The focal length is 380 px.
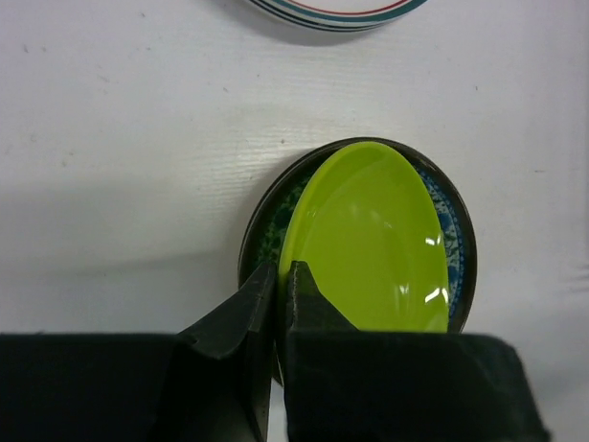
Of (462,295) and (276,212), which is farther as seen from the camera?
(462,295)

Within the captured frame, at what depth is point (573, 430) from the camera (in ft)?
0.96

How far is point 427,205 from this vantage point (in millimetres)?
204

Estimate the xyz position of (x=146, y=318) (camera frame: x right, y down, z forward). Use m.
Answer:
(-0.081, 0.053, 0.202)

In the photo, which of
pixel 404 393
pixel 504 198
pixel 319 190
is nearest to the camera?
pixel 404 393

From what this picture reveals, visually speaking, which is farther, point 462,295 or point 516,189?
point 516,189

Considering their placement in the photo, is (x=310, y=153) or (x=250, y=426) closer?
(x=250, y=426)

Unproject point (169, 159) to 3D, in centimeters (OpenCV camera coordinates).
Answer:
(-6.8, -3.3, 20.2)

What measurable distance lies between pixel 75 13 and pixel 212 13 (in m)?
0.07

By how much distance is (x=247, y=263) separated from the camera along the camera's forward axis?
0.18 metres

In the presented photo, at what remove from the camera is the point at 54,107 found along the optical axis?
0.19m

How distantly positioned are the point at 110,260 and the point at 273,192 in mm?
94

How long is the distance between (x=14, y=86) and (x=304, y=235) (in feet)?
0.52

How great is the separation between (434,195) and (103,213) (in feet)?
0.60

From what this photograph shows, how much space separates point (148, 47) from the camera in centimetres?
19.7

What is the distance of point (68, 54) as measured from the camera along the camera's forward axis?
187mm

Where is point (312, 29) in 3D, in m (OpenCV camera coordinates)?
(0.011, -0.111, 0.218)

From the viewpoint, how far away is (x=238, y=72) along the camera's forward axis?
0.688ft

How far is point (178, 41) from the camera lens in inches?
7.89

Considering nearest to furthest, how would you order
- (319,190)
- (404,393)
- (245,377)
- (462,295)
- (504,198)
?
(404,393) < (245,377) < (319,190) < (462,295) < (504,198)

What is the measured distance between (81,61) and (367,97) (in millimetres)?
158

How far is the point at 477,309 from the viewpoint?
263 mm

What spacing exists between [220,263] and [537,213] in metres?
0.23
